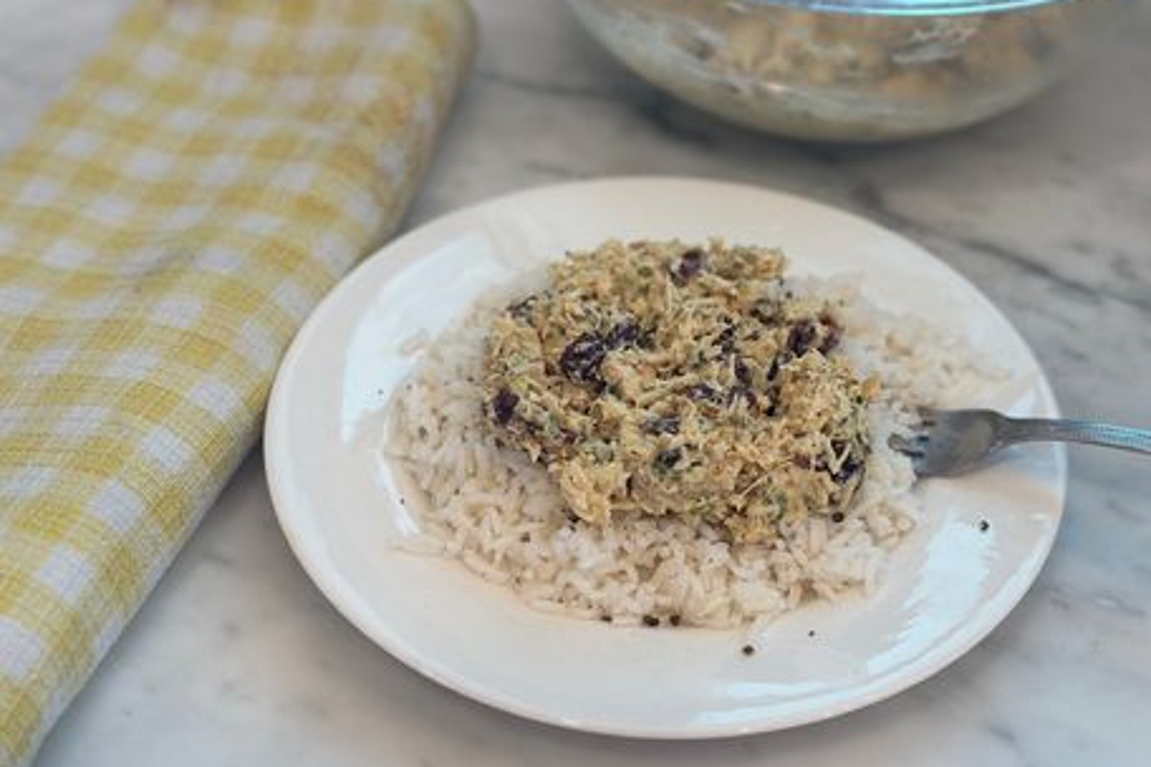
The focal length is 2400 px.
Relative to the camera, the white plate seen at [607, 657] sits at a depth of 0.744 m.
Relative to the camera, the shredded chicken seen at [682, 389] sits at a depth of 0.782 m.
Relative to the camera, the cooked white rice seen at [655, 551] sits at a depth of 0.769 m.
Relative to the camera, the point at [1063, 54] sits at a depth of 0.950 m.
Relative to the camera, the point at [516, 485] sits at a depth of 0.787 m.
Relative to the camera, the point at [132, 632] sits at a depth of 0.779 m.
